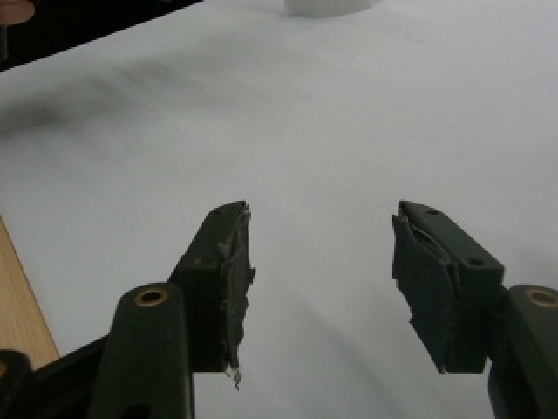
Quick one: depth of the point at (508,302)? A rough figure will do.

0.06 m

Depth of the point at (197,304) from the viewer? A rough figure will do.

0.07 m

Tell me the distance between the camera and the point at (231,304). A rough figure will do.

0.08 m

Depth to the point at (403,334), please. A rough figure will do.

0.14 m

